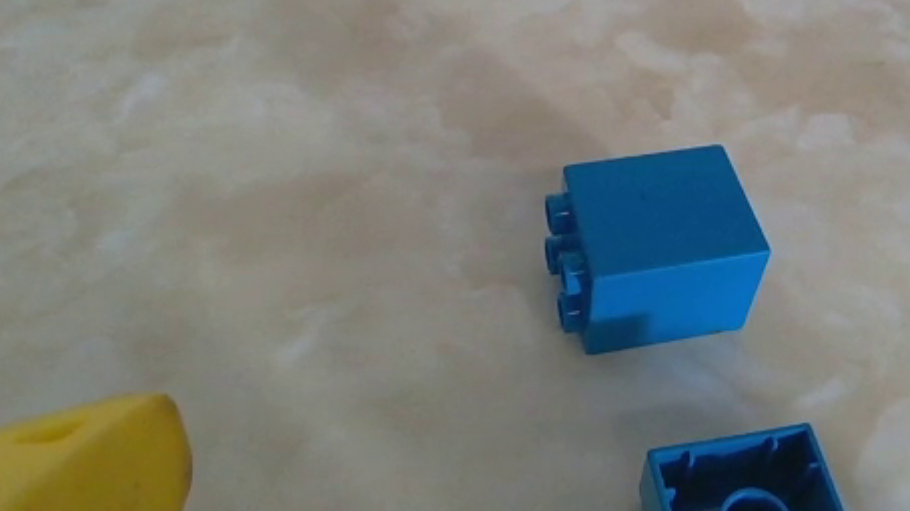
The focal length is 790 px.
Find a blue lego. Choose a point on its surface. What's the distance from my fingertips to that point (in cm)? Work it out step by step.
Where the fingertips would meet: at (578, 440), depth ≈ 9.4 cm
Blue lego: at (658, 251), depth ≈ 16.4 cm
Ahead = object depth − fingertip depth = 16.4 − 9.4 = 7.0 cm
Right of the fingertips ≈ 1.7 cm
Down from the fingertips ≈ -1.4 cm
Straight-line distance = √(ahead² + right² + down²) = √(7.0² + 1.7² + (-1.4)²) = 7.3 cm
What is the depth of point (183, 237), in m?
0.200
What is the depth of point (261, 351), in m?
0.179
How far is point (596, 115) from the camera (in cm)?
23.6
